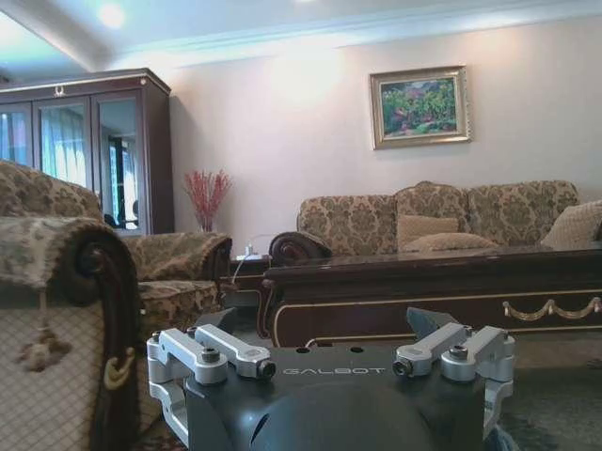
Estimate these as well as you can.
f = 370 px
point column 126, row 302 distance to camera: 1.04m
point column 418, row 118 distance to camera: 3.14m
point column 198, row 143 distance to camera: 3.36m
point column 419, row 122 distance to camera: 3.14m
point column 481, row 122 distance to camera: 3.09m
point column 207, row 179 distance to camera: 3.23m
